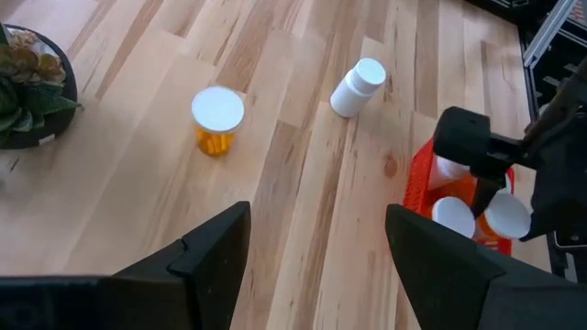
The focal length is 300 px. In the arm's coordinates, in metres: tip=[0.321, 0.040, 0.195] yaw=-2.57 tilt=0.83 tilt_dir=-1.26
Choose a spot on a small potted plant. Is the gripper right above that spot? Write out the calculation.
Small potted plant: pixel (39, 104)
Where the gripper would land: (251, 274)
Offset right in the image ≈ -0.173 m
Offset up in the image ≈ 0.106 m
Image right, in the arm's axes = (cos(yaw), sin(yaw)) = (cos(-2.57), sin(-2.57)) = (-0.841, -0.541)
Image up, in the arm's axes = (-sin(yaw), cos(yaw)) = (0.541, -0.841)
Move = offset right × image right + offset up × image up = -0.173 × (-0.841, -0.541) + 0.106 × (0.541, -0.841) = (0.203, 0.004) m
New position = tip + move = (0.321, 0.040) + (0.203, 0.004) = (0.524, 0.044) m
Distance to move = √(0.203² + 0.004²) = 0.203 m
Lined up (within 0.02 m)? 0.203 ≥ 0.02, so no
